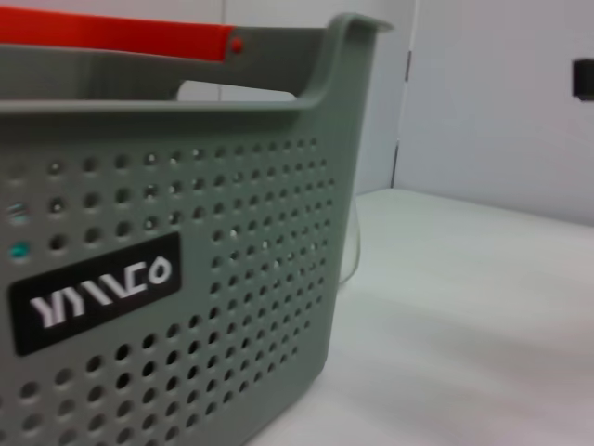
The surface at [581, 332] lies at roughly 41.8 cm from the camera.
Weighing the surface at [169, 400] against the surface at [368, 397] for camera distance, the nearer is the surface at [169, 400].
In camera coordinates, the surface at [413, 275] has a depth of 51.0 cm.
